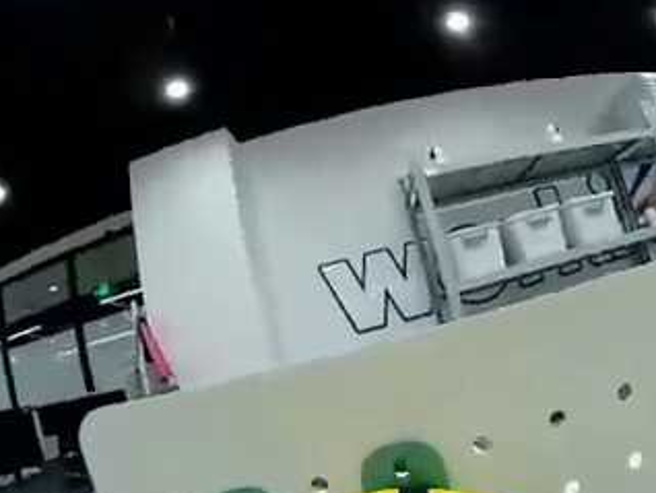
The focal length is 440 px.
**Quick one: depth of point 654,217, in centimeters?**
195.4

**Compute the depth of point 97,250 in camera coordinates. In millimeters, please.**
3360

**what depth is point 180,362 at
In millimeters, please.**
2307

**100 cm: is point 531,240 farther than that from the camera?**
yes

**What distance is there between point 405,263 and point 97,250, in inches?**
101.0

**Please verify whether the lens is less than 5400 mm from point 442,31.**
yes

